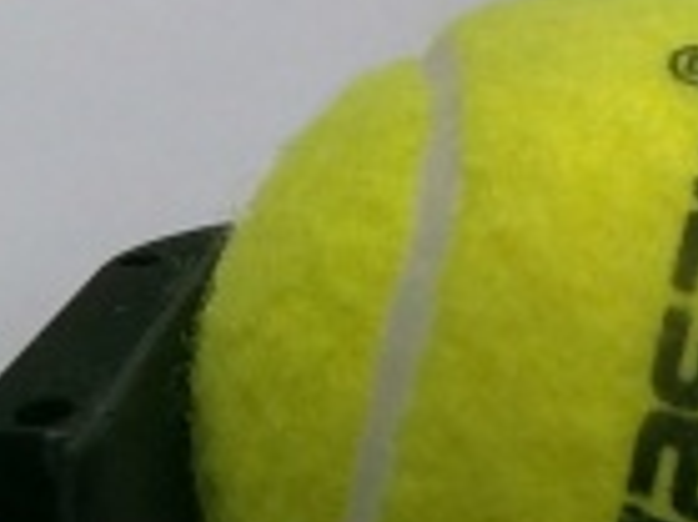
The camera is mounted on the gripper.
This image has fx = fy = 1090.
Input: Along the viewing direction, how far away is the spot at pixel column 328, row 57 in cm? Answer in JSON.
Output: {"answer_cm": 33.0}
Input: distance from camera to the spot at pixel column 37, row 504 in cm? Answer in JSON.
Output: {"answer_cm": 7.8}
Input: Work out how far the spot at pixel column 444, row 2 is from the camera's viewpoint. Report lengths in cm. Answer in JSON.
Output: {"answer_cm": 35.4}
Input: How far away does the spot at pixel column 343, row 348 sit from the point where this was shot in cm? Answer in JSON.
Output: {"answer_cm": 7.4}
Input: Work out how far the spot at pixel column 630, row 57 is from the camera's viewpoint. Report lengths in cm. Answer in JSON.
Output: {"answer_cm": 7.5}
